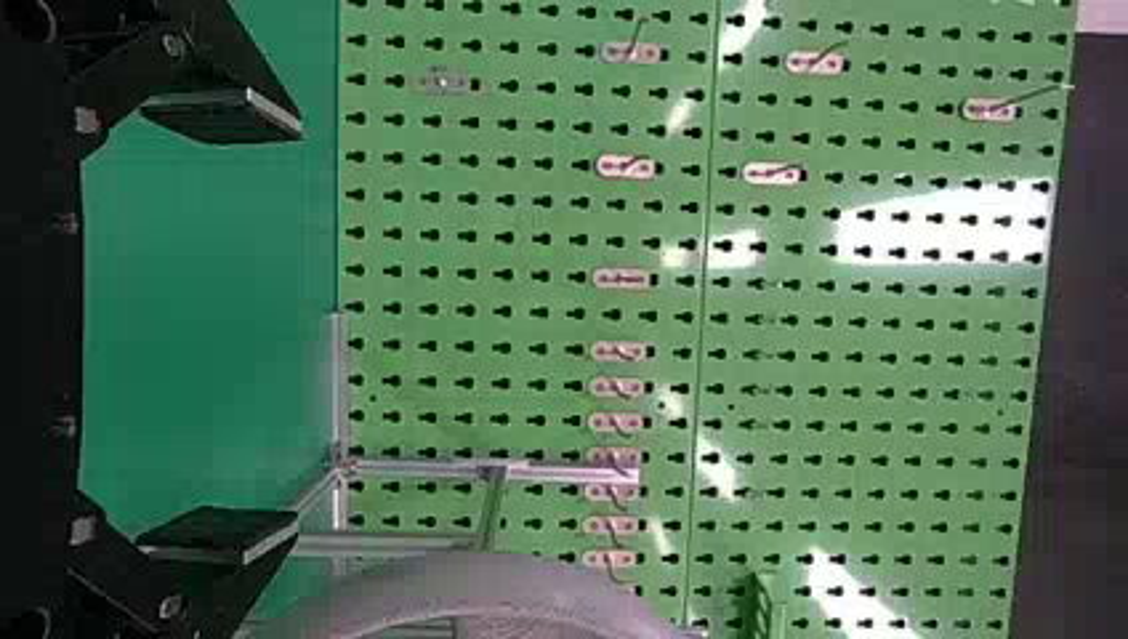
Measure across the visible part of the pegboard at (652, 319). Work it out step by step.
True size ≈ 97.0 cm
Edges: (352, 319), (1038, 319)
Size in pixels = 1038 - 352 = 686 px
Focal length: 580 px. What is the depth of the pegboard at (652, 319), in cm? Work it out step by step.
Depth = focal length * true size / size in pixels = 580 * 97.0 / 686 = 82.0 cm
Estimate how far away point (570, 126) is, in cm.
76.6
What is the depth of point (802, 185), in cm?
78.6
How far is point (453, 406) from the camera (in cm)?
79.3
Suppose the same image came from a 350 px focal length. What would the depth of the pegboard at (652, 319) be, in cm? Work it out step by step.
Depth = focal length * true size / size in pixels = 350 * 97.0 / 686 = 49.5 cm
